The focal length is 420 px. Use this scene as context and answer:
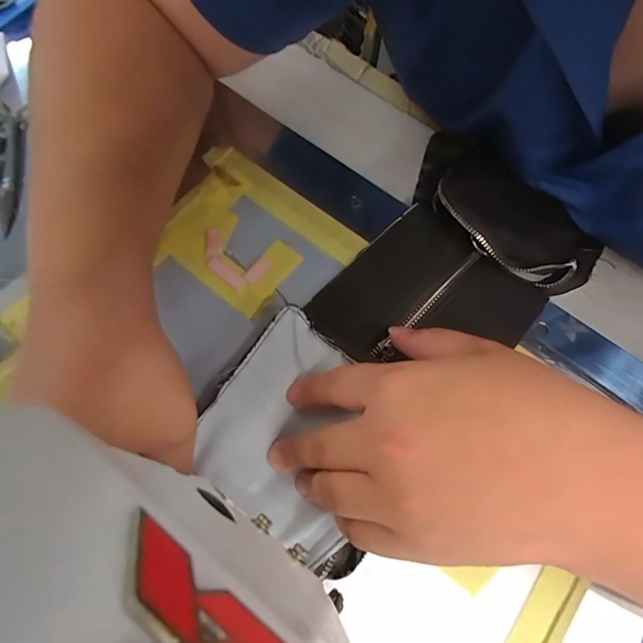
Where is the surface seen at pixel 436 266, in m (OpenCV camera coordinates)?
(0.079, -0.038, 0.287)

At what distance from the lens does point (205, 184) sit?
12.42 inches

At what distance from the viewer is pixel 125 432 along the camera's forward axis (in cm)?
18.7

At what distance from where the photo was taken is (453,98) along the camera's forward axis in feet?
0.927

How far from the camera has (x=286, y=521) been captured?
9.21 inches

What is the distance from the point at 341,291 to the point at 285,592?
19.1cm

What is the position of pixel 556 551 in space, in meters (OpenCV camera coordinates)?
(0.089, 0.087, 0.158)

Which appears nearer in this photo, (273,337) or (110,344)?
(110,344)

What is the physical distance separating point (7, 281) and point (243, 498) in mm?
221

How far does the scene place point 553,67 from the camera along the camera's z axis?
23.2cm

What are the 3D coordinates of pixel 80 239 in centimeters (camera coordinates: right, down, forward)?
(-11.4, -3.9, 19.8)

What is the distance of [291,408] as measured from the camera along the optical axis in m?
0.260

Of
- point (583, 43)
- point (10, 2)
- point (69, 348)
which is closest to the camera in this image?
point (69, 348)

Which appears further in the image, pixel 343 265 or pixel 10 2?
pixel 10 2

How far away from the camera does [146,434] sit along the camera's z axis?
19.4 centimetres

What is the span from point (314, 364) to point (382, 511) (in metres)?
0.099

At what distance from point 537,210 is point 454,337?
0.489 feet

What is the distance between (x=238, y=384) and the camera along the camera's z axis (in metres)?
0.251

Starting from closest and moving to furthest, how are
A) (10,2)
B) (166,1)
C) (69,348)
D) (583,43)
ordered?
(69,348) → (583,43) → (166,1) → (10,2)

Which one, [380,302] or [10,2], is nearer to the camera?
[380,302]

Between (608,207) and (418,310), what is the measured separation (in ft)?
0.459

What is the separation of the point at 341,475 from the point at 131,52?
27.7cm

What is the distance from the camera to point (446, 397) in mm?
173
